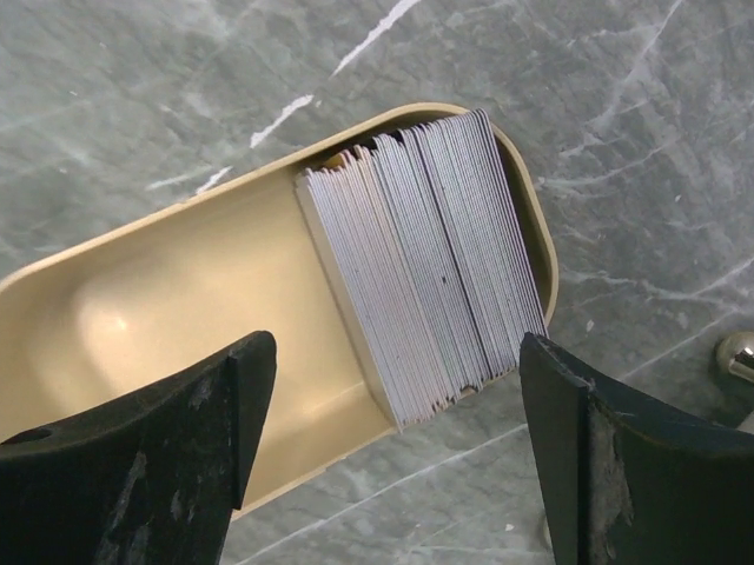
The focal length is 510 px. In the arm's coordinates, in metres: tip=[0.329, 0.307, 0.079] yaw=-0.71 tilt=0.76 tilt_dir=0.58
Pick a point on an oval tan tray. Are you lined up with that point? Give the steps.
Oval tan tray: at (113, 312)
Spot straight below the gripper: (388, 335)
Offset right in the picture: about -0.094 m
Offset up in the picture: about 0.001 m
Picture right, in the arm's axes = (cos(yaw), sin(yaw)) = (cos(-0.71), sin(-0.71)) = (0.758, -0.652)
Picture up, in the arm's axes = (-sin(yaw), cos(yaw)) = (0.652, 0.758)
Move = offset right * picture right + offset up * picture up = -0.094 * (0.758, -0.652) + 0.001 * (0.652, 0.758) = (-0.071, 0.062) m
New position = tip + move = (0.329, 0.307) + (-0.071, 0.062) = (0.258, 0.369) m
Length of the move = sqrt((-0.071)^2 + 0.062^2) = 0.094 m
Lined up (within 0.02 m)? 0.094 >= 0.02, so no
